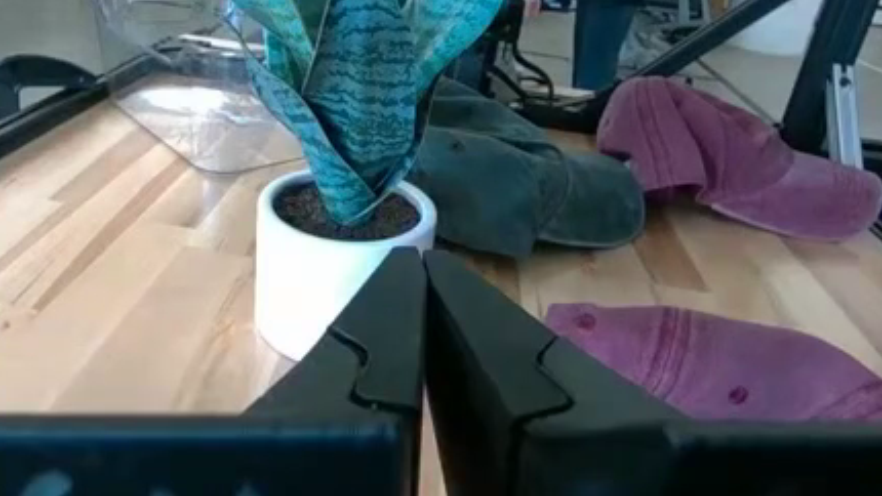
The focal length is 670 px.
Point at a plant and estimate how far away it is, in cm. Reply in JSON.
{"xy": [364, 37], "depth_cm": 30.0}
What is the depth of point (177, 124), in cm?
61.9
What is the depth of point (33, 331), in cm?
34.4
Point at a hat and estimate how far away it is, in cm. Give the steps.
Position in the image: (702, 150)
Edge pixels: (603, 116), (876, 218)
Apparent span = sqrt((876 - 603)^2 + (218 - 116)^2) = 291 px
Real span ≈ 25.0 cm
Distance = focal length * real span / apparent span = 670 * 25.0 / 291 = 57.6 cm
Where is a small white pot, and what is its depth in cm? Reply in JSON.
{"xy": [314, 269], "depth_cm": 34.0}
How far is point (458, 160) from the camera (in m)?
0.48
